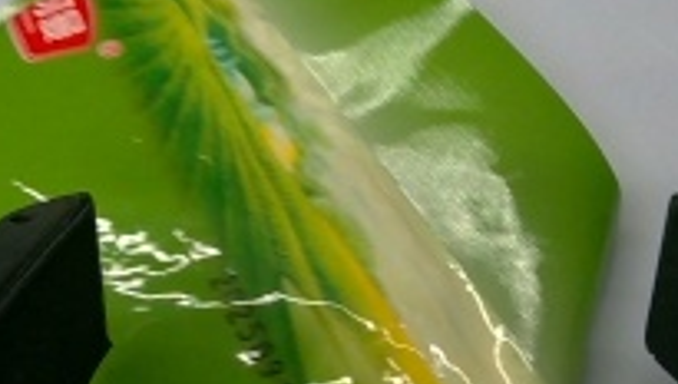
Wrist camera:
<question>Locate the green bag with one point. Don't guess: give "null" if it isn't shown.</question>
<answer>column 276, row 309</answer>
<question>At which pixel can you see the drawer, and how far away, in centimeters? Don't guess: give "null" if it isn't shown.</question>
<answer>null</answer>
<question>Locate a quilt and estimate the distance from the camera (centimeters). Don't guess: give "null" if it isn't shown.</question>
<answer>null</answer>
